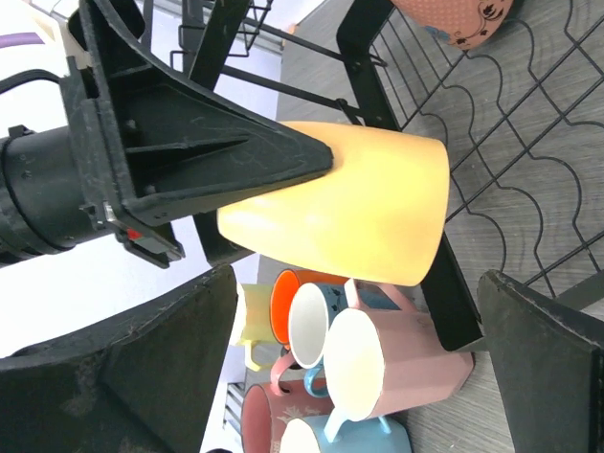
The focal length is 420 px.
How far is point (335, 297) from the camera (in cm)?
39.3
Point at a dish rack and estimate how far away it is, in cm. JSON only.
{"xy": [388, 46], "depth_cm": 49.8}
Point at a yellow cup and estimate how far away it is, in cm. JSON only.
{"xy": [350, 225], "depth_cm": 18.1}
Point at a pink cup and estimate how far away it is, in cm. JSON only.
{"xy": [393, 372], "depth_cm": 29.5}
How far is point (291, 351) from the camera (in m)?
0.442
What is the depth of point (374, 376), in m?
0.297
